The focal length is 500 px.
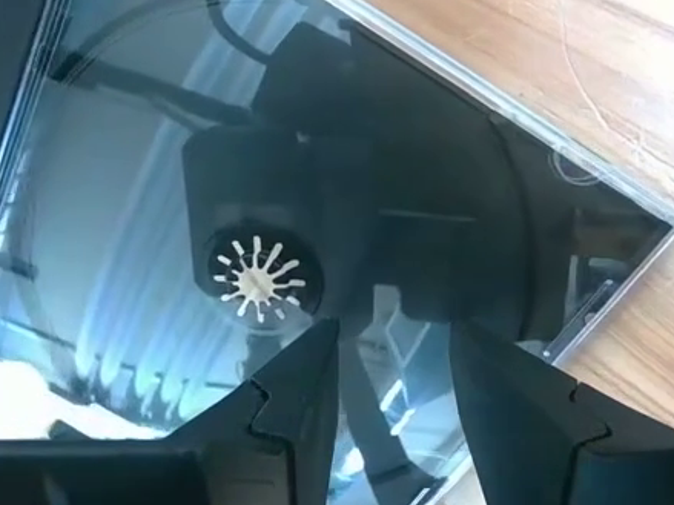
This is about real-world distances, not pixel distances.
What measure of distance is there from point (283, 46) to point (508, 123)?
0.250 feet

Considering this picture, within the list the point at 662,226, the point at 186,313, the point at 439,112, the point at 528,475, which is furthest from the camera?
the point at 186,313

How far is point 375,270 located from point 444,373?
0.109 feet

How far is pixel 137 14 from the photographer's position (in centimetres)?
17.7

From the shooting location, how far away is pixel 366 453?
0.140 metres

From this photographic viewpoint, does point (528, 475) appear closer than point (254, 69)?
Yes

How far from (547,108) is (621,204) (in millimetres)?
30

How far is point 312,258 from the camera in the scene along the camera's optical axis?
147mm

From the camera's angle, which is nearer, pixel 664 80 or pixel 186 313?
pixel 664 80

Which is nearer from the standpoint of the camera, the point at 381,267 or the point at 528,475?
the point at 528,475

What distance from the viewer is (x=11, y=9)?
18.4 centimetres

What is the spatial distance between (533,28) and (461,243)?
0.058 m

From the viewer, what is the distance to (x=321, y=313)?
14.5 cm

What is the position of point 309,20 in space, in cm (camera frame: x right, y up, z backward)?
(-0.9, 7.4, -15.8)

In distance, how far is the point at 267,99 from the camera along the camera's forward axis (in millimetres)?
158

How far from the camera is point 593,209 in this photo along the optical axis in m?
0.117

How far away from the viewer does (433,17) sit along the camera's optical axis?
0.141 m

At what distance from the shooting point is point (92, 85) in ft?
0.602

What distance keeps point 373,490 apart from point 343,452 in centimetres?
1.4

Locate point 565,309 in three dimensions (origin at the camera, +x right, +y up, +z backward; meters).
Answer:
(0.055, -0.014, -0.119)

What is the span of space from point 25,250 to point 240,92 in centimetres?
11.5

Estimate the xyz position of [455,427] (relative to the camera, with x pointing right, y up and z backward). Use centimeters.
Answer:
(3.1, -4.6, -13.1)

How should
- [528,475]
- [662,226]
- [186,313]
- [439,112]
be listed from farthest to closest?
[186,313] > [439,112] > [662,226] > [528,475]
